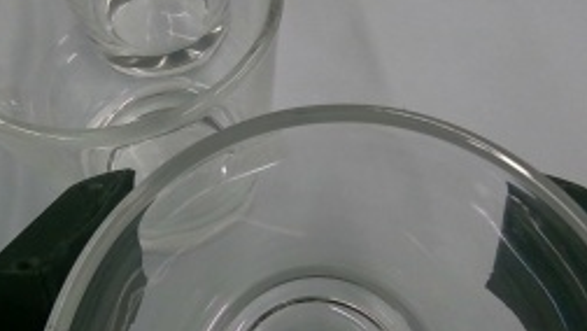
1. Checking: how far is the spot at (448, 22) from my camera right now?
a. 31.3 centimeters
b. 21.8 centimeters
b. 21.8 centimeters
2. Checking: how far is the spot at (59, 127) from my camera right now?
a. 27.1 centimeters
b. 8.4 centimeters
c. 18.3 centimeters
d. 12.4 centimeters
c. 18.3 centimeters
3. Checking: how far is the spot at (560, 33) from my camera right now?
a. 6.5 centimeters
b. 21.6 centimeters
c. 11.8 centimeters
b. 21.6 centimeters
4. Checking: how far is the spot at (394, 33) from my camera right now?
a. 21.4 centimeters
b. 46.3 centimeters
a. 21.4 centimeters
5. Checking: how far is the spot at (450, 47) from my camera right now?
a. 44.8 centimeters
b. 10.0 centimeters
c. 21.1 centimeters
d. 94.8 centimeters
c. 21.1 centimeters
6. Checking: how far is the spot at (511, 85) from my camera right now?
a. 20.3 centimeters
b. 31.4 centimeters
a. 20.3 centimeters
